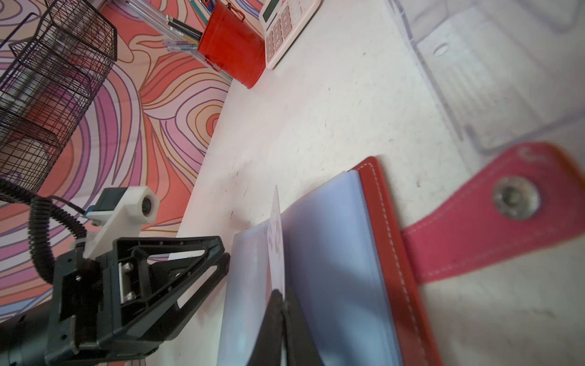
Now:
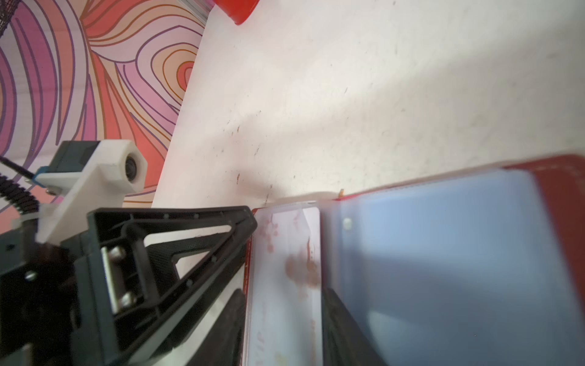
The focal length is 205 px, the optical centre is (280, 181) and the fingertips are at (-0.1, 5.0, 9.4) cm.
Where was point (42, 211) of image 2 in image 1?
[87, 237]
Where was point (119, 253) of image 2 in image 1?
[128, 267]
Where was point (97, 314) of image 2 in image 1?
[112, 303]
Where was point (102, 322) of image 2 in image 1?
[114, 308]
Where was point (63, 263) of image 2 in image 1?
[96, 271]
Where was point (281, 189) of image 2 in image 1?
[254, 224]
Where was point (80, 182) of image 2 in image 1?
[112, 217]
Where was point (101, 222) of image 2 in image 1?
[120, 246]
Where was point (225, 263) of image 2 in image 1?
[197, 275]
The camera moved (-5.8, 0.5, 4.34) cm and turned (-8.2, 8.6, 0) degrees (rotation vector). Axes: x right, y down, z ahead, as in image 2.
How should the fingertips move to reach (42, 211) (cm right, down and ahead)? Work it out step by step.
Same point in image 1: (87, 237)
Lens distortion: small, but non-square pixels can throw off triangulation
Estimated depth ≈ 12.5 cm
Right of the camera ≈ -14.6 cm
Down from the camera ≈ 1.7 cm
From the fingertips = (right, down, depth) − fingertips = (-14.6, 1.7, 12.5) − (-0.1, 5.0, 9.4) = (-14.5, -3.3, 3.1) cm
Between the fingers? no
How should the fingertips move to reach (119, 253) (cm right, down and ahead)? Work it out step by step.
Same point in image 1: (128, 267)
Lens distortion: small
Without the rotation = (128, 267) rotated by (8.2, -8.6, 0) degrees = (84, 243)
Disparity in x = 84 − 119 = -35 px
Pixels from centre = 84 − 280 = -196 px
Depth = (focal length × move right − pixels from centre × move ahead) / disparity = (205 × (-5.8) − (-196) × 4.34) / (-35) = (-1189 − (-850.64)) / (-35) = -338.36 / (-35) = 9.7 cm
Right of the camera ≈ -7.6 cm
Down from the camera ≈ 3.2 cm
From the fingertips = (right, down, depth) − fingertips = (-7.6, 3.2, 9.7) − (-0.1, 5.0, 9.4) = (-7.5, -1.8, 0.3) cm
Between the fingers? no
